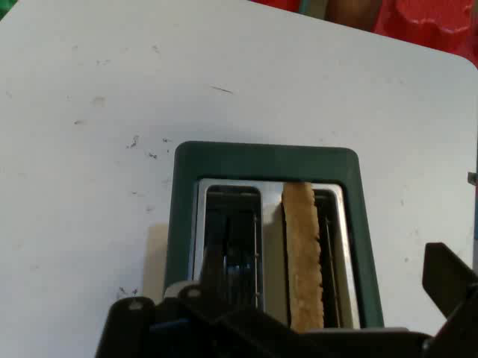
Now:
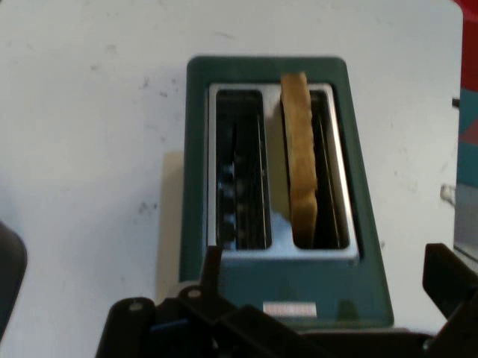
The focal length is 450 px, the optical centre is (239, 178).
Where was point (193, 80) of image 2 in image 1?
[180, 172]
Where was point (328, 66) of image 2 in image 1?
[337, 160]
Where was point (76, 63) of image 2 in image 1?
[59, 117]
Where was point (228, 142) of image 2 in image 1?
[220, 233]
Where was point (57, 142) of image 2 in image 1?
[30, 210]
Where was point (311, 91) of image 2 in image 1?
[316, 193]
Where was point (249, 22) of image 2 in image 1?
[250, 76]
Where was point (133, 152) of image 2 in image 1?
[114, 224]
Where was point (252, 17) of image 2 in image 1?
[252, 71]
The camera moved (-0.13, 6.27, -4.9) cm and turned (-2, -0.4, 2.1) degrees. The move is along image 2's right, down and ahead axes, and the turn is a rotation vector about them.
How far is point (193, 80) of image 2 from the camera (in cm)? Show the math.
Same point in image 1: (180, 172)
Lens distortion: small
Corrected for the turn = (180, 172) rotated by (2, 0.4, -2.1) degrees = (183, 158)
Shift in y = 158 − 80 = 78 px
Pixels from centre = 158 − 178 = -20 px
Depth = (focal length × move down − pixels from centre × move ahead) ÷ shift = (450 × 6.27 − (-20) × (-4.9)) ÷ 78 = (2821.5 − 98) ÷ 78 = 2723.5 ÷ 78 = 34.9 cm
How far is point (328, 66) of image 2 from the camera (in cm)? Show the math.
Same point in image 1: (337, 160)
Lens distortion: small
Corrected for the turn = (337, 160) rotated by (2, 0.4, -2.1) degrees = (339, 141)
Shift in y = 141 − 66 = 75 px
Pixels from centre = 141 − 178 = -37 px
Depth = (focal length × move down − pixels from centre × move ahead) ÷ shift = (450 × 6.27 − (-37) × (-4.9)) ÷ 75 = (2821.5 − 181.3) ÷ 75 = 2640.2 ÷ 75 = 35.2 cm
